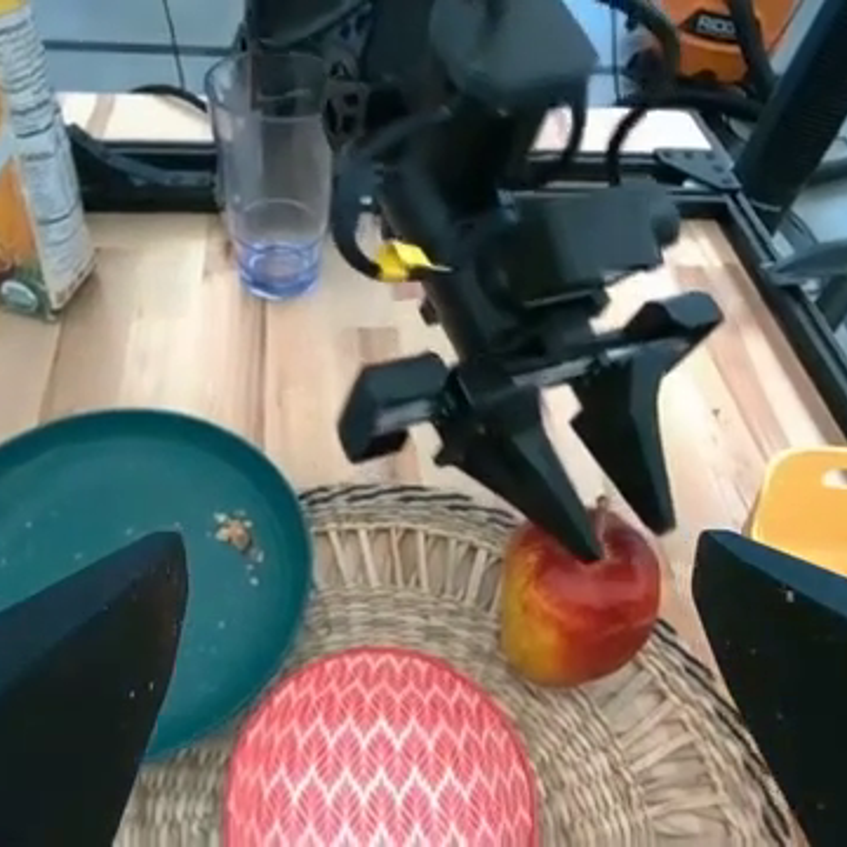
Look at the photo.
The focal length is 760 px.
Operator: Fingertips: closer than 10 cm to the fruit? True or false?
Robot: false
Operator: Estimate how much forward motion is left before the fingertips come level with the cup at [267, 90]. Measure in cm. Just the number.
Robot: 40
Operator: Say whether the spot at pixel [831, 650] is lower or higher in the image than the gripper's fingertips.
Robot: lower
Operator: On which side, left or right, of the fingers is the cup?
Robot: left
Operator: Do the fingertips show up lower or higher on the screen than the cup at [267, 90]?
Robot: lower
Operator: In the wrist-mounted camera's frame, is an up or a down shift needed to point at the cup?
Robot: up
